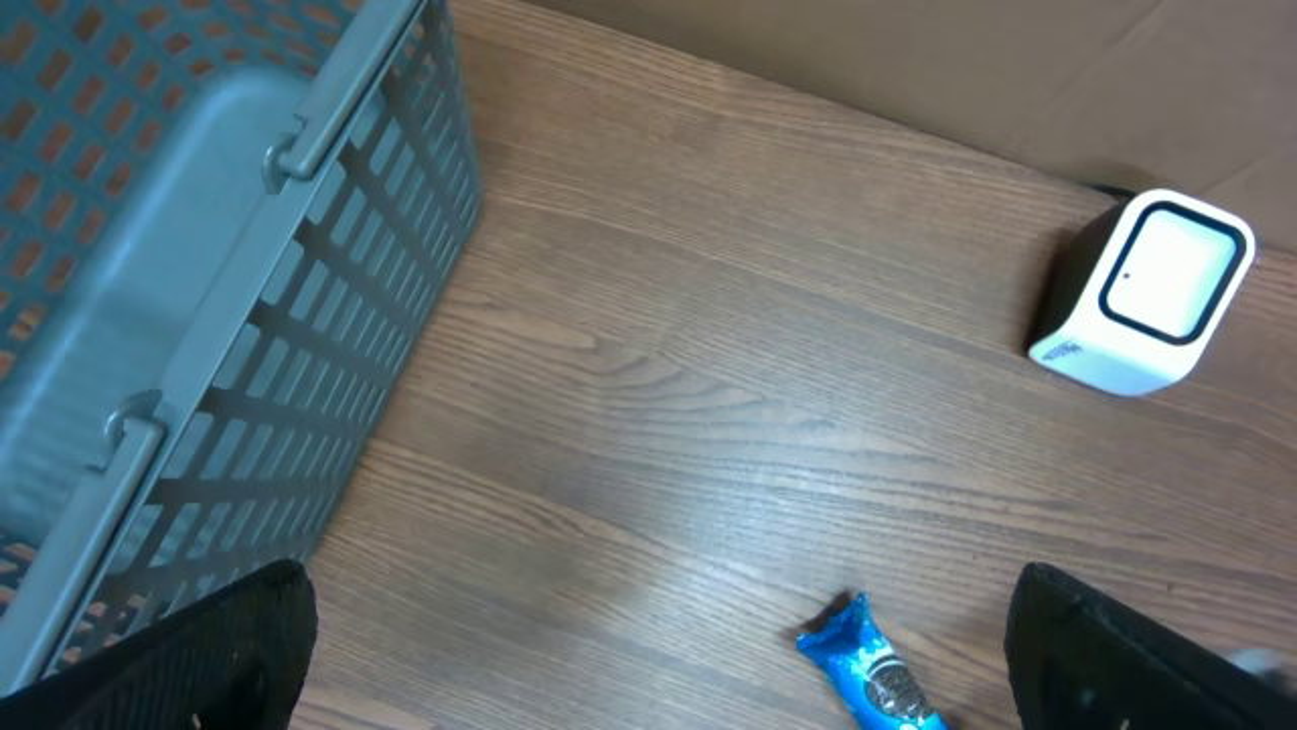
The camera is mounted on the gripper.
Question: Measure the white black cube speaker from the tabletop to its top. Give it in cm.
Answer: about 9.2 centimetres

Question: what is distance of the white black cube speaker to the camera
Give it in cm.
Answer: about 43.6 centimetres

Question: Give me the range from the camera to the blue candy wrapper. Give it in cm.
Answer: about 41.7 centimetres

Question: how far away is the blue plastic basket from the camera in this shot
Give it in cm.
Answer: about 47.7 centimetres

